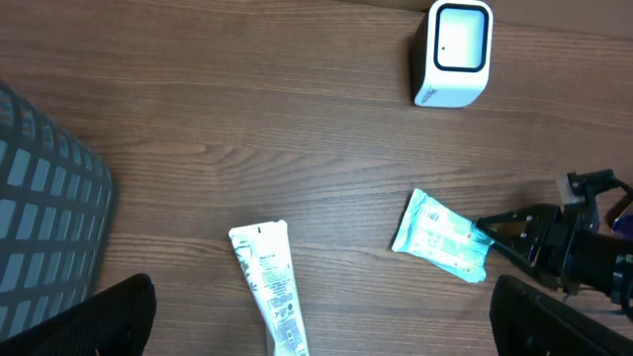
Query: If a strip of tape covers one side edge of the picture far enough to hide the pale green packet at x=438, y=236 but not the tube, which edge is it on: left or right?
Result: Right.
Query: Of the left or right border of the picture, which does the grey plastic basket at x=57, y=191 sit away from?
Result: Right.
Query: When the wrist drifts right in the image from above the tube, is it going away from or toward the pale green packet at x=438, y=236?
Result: Toward.
